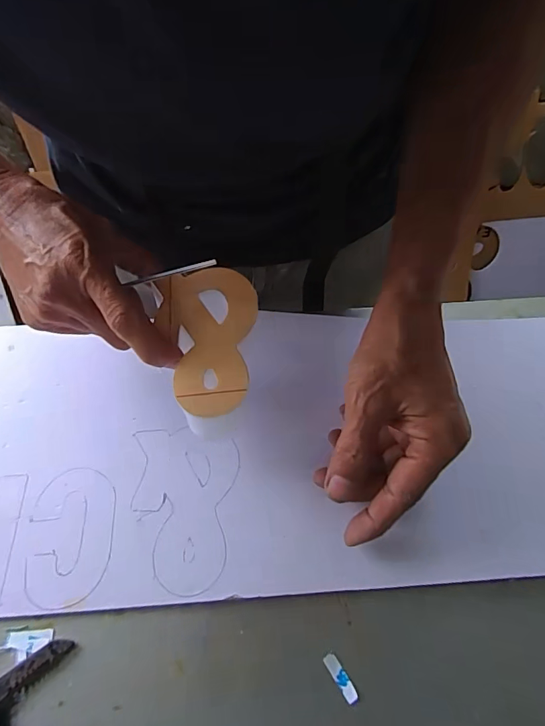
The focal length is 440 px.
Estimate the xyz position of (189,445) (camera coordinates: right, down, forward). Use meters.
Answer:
(-0.061, 0.060, 0.325)

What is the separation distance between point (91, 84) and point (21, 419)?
0.248 meters

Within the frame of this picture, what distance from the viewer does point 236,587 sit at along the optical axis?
27.4 centimetres

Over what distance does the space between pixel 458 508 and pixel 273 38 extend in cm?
35.4

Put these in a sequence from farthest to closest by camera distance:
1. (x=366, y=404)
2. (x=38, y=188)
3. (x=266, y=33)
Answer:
(x=266, y=33), (x=38, y=188), (x=366, y=404)

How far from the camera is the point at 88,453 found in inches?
12.60

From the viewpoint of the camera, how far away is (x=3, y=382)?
34.9 cm

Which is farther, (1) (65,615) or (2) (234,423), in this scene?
(2) (234,423)

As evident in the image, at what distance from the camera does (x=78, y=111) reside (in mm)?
315

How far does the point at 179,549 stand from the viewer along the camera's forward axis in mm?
285

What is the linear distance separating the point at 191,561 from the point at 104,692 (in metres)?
0.079

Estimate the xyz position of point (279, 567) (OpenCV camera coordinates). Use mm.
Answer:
(5, 131, 284)

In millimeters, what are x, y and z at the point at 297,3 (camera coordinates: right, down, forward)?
(17, -240, 296)

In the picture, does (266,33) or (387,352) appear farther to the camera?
(266,33)

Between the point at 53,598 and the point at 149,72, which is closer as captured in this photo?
the point at 53,598

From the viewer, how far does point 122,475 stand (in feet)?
1.026

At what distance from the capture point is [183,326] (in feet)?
0.943

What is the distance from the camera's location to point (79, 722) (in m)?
0.240

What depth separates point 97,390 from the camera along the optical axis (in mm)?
350

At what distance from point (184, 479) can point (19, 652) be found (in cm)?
13.2

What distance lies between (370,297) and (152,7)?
13.56 inches

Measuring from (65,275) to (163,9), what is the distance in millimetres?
204

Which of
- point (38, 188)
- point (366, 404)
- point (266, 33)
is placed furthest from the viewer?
point (266, 33)
